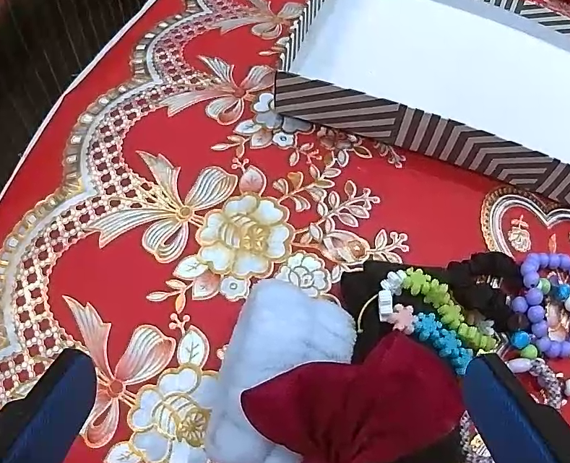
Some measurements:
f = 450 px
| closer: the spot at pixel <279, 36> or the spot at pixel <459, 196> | The spot at pixel <459, 196>. |
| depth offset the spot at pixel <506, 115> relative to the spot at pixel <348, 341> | 11.6 cm. |
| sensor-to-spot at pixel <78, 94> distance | 30.1 cm. |
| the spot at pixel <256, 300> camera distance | 18.3 cm. |
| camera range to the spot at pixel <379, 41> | 33.9 cm. |
